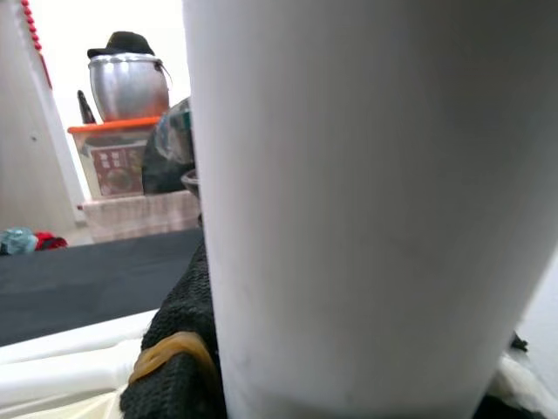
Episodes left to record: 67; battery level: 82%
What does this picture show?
It shows a close-up of a smooth pale grey object in a room, with a dark surface and some stacked household items behind it.

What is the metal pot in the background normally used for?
It is normally used for cooking or holding food and liquids.

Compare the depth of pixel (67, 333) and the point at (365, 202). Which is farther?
pixel (67, 333)

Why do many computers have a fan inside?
The fan moves air through the computer to keep its parts from overheating.

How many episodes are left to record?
67 episodes

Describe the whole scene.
A large, smooth pale grey object fills much of the view, with black mesh material and a tan band beside it. Behind it are a dark flat surface and some white tube-like shapes. In the background, a silver pot with a black item on top rests on a plastic bin with an orange lid.

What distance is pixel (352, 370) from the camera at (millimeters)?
61

